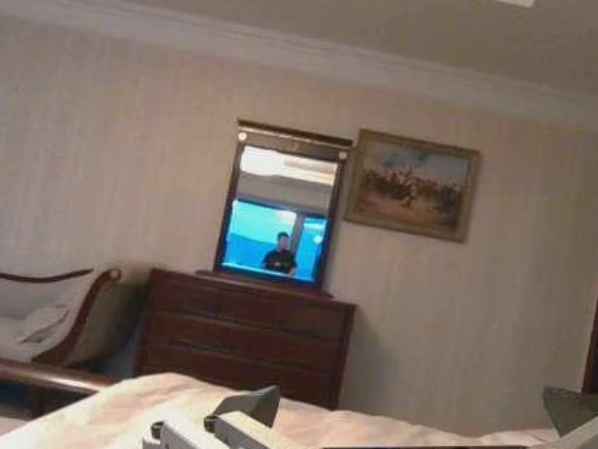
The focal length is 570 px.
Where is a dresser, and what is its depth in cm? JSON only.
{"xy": [244, 335], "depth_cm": 310.3}
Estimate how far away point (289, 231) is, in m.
3.579
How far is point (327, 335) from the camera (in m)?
3.129
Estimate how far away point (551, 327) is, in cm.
368.1
